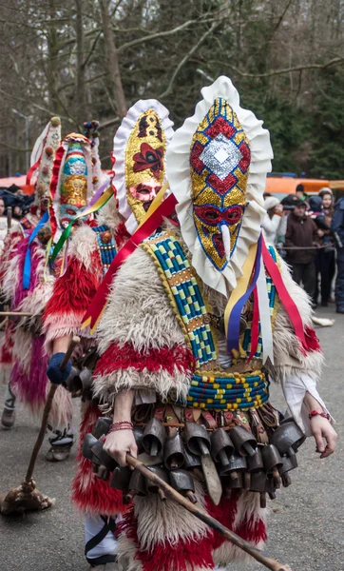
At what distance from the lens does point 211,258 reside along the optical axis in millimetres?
2715

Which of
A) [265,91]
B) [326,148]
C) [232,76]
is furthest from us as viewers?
[326,148]

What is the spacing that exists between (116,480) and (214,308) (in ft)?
2.35

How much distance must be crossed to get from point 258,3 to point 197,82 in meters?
5.44

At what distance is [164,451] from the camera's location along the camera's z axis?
255cm

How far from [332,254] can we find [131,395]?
441 inches

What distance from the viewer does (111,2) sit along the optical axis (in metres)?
16.6

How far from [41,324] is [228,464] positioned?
8.96ft

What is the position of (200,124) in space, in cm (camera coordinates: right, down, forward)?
(10, -60, 276)

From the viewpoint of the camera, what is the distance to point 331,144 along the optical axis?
2945 centimetres

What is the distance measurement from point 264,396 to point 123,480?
2.14ft

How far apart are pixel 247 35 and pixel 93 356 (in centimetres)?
1733

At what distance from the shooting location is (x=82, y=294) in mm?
3779

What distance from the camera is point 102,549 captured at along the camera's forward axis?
358 centimetres

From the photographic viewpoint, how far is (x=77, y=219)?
4.22 meters

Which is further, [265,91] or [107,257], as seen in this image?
[265,91]

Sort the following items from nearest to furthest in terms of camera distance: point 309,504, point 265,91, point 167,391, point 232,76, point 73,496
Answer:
point 167,391 → point 73,496 → point 309,504 → point 232,76 → point 265,91

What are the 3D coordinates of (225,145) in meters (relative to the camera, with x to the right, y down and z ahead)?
(0.20, -0.51, 2.70)

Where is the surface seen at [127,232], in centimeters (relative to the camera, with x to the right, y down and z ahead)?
(-24, -28, 398)

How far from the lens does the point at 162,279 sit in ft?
8.90

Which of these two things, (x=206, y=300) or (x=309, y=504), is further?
(x=309, y=504)

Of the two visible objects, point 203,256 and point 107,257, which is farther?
point 107,257

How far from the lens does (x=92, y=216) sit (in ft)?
14.8
